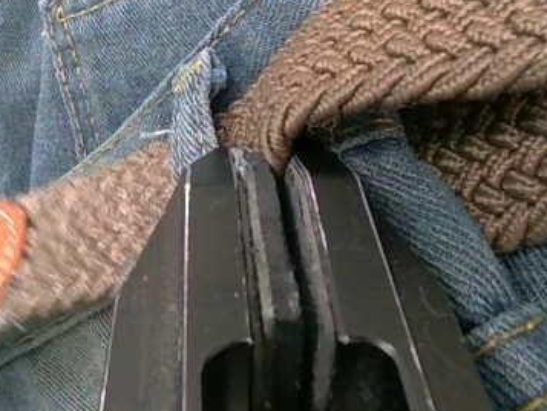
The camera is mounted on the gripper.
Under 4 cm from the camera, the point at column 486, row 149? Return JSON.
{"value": false}
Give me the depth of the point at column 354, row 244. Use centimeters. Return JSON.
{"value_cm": 6.8}
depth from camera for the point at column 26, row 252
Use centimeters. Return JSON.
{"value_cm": 11.5}
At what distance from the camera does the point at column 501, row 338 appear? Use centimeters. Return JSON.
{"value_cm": 7.7}
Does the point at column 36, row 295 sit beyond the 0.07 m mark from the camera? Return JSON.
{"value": true}
